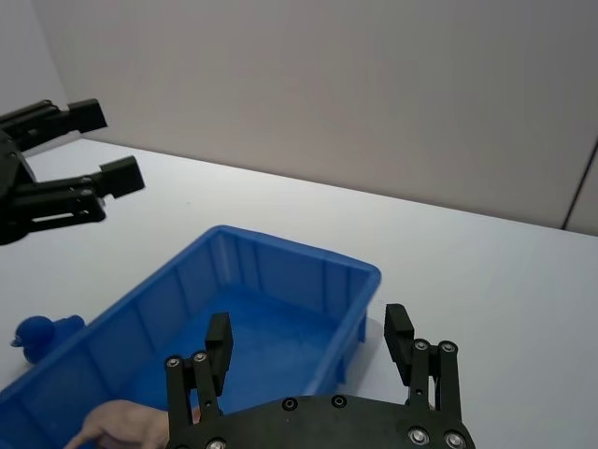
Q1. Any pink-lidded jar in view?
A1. no

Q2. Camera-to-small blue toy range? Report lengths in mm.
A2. 308 millimetres

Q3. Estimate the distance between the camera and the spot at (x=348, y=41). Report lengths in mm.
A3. 457 millimetres

